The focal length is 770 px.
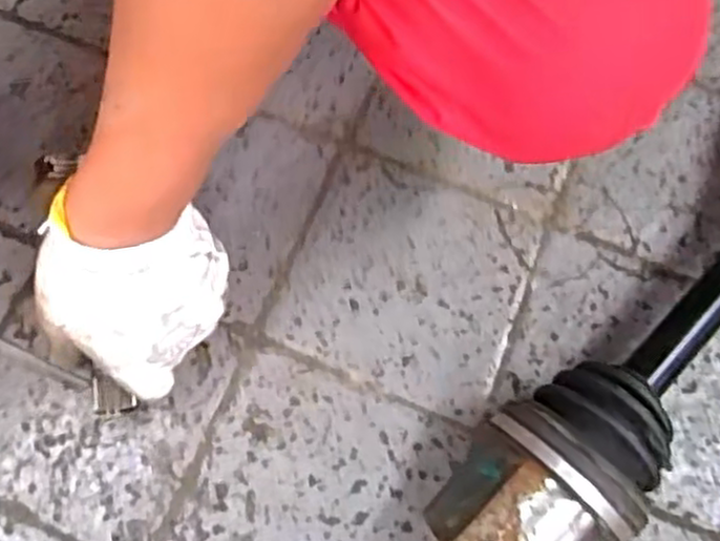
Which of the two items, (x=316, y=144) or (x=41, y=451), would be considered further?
(x=316, y=144)

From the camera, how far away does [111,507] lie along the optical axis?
0.46m

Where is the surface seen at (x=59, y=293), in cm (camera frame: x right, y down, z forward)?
(-15.3, 1.1, 38.4)

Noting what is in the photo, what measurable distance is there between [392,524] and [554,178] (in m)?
0.26

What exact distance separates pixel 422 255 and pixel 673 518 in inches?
8.54

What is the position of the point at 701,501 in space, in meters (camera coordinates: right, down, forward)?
(0.202, 0.135, 0.486)

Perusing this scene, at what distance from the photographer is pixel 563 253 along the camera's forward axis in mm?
535

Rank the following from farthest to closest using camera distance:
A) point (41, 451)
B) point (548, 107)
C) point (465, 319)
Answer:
point (465, 319), point (41, 451), point (548, 107)

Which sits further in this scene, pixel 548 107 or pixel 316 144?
pixel 316 144

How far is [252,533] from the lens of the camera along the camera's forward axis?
1.522 feet

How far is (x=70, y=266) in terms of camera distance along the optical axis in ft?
1.23

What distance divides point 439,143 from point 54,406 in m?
0.31

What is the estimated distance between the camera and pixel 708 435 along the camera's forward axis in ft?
1.63

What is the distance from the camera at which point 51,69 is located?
1.822 ft

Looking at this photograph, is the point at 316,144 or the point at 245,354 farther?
the point at 316,144

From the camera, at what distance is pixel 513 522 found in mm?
402

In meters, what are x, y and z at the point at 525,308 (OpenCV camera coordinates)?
(0.108, 0.023, 0.522)

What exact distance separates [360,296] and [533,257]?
12.1 centimetres

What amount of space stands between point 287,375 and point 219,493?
0.08 m

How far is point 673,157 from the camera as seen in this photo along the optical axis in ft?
1.84

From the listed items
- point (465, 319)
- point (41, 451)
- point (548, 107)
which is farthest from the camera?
point (465, 319)

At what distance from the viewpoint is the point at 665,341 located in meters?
0.47
